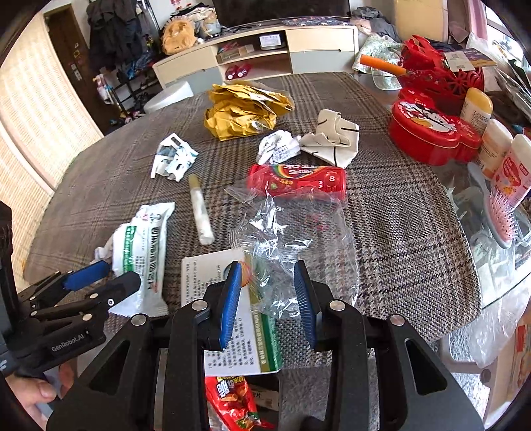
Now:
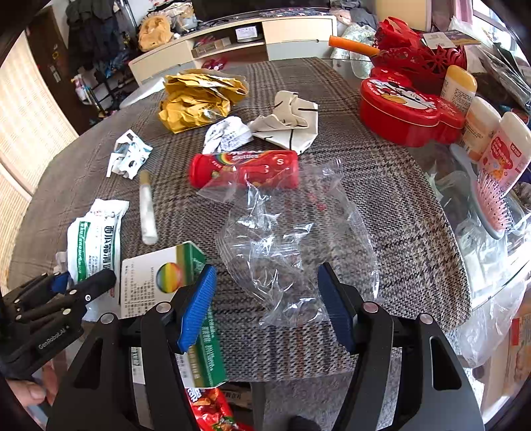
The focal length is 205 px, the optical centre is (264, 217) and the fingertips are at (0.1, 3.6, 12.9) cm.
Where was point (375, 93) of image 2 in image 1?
[405, 116]
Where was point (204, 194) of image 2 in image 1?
[261, 201]
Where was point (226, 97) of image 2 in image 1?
[273, 111]
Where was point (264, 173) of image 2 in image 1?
[318, 188]
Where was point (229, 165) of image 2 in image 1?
[286, 178]
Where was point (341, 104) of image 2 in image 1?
[373, 123]
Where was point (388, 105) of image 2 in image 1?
[416, 128]
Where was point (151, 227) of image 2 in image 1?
[207, 229]
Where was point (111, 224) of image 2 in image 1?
[157, 225]
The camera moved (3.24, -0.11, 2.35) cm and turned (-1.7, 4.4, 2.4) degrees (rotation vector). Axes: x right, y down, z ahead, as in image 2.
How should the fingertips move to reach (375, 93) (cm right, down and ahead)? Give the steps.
In image 1: (405, 116)
Lens distortion: too large to triangulate
Depth by eye ≈ 16.7 cm
Right of the camera ≈ 11.9 cm
Down from the camera ≈ -13.4 cm
Offset = (right, down, depth) - fingertips = (11.9, -13.4, 16.7) - (0.1, 3.6, 12.9) = (11.8, -17.0, 3.8) cm
Is that point where the fingertips would close? no
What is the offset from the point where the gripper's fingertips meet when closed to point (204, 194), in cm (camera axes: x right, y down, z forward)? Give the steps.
In image 1: (261, 201)
Lens distortion: small
With the camera's turn undone = (261, 201) rotated by (1.7, -4.4, -2.4) degrees = (244, 195)
Disparity in x = 244 - 204 = 40 px
Pixels from centre = 244 - 264 = -20 px
Depth = (focal length × move right - pixels from centre × move ahead) / disparity = (205 × 3.24 - (-20) × 2.35) / 40 = (664.2 - (-47)) / 40 = 711.2 / 40 = 17.8 cm
Right of the camera ≈ -5.4 cm
Down from the camera ≈ -2.1 cm
Offset = (right, down, depth) - fingertips = (-5.4, -2.1, 17.8) - (0.1, 3.6, 12.9) = (-5.5, -5.7, 4.9) cm
Is that point where the fingertips would close? no
